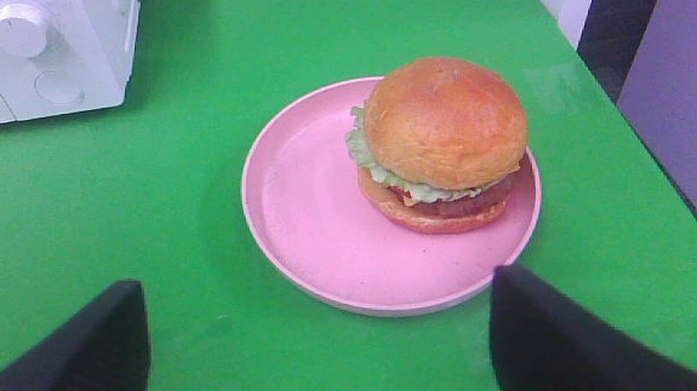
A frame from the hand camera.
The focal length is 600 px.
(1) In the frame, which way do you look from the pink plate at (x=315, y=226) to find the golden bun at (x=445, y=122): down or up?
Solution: up
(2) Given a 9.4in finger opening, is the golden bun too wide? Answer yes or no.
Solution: no
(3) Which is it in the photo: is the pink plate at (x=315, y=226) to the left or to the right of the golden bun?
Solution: left
